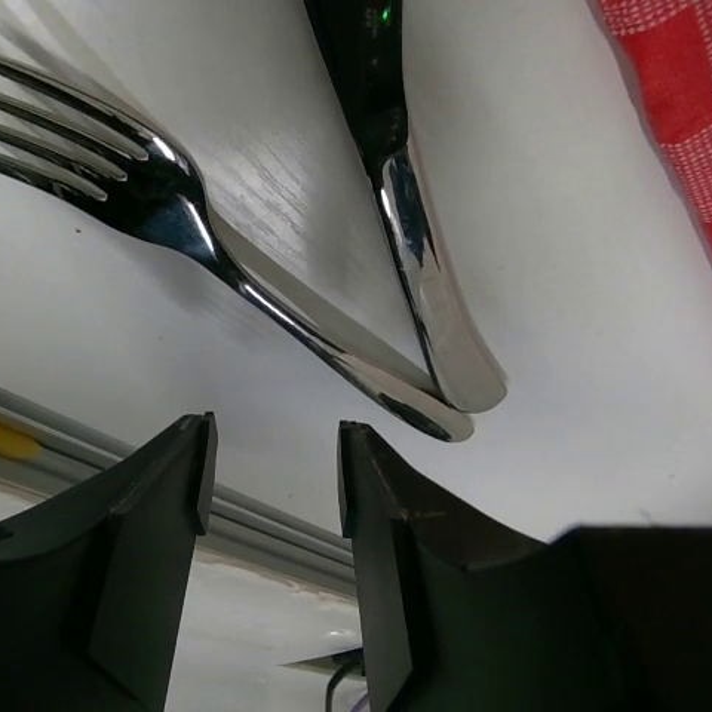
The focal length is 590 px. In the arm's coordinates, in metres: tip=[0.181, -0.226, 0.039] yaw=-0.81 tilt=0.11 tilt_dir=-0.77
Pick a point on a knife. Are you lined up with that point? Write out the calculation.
Knife: at (356, 30)
Spot straight below the gripper: (263, 340)
Offset right in the picture ≈ 0.020 m
Offset up in the picture ≈ 0.083 m
Picture right, in the arm's axes = (cos(yaw), sin(yaw)) = (cos(-0.81), sin(-0.81)) = (0.689, -0.724)
Picture up, in the arm's axes = (-sin(yaw), cos(yaw)) = (0.724, 0.689)
Move = offset right · picture right + offset up · picture up = 0.020 · (0.689, -0.724) + 0.083 · (0.724, 0.689) = (0.074, 0.043) m
Goal = tip + move = (0.181, -0.226) + (0.074, 0.043) = (0.255, -0.183) m
Length of the move = √(0.074² + 0.043²) = 0.086 m
Lined up (within 0.02 m)? 0.086 ≥ 0.02, so no
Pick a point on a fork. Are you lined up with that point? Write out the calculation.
Fork: at (135, 181)
Spot straight below the gripper: (263, 340)
Offset right in the picture ≈ -0.025 m
Offset up in the picture ≈ 0.055 m
Picture right, in the arm's axes = (cos(yaw), sin(yaw)) = (cos(-0.81), sin(-0.81)) = (0.689, -0.724)
Picture up, in the arm's axes = (-sin(yaw), cos(yaw)) = (0.724, 0.689)
Move = offset right · picture right + offset up · picture up = -0.025 · (0.689, -0.724) + 0.055 · (0.724, 0.689) = (0.023, 0.056) m
Goal = tip + move = (0.181, -0.226) + (0.023, 0.056) = (0.204, -0.170) m
Length of the move = √(0.023² + 0.056²) = 0.061 m
Lined up (within 0.02 m)? 0.061 ≥ 0.02, so no
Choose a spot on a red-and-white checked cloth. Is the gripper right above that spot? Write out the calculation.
Red-and-white checked cloth: at (699, 52)
Spot straight below the gripper: (263, 340)
Offset right in the picture ≈ 0.079 m
Offset up in the picture ≈ 0.082 m
Picture right, in the arm's axes = (cos(yaw), sin(yaw)) = (cos(-0.81), sin(-0.81)) = (0.689, -0.724)
Picture up, in the arm's axes = (-sin(yaw), cos(yaw)) = (0.724, 0.689)
Move = offset right · picture right + offset up · picture up = 0.079 · (0.689, -0.724) + 0.082 · (0.724, 0.689) = (0.114, -0.001) m
Goal = tip + move = (0.181, -0.226) + (0.114, -0.001) = (0.295, -0.227) m
Length of the move = √(0.114² + (-0.001)²) = 0.114 m
Lined up (within 0.02 m)? 0.114 ≥ 0.02, so no
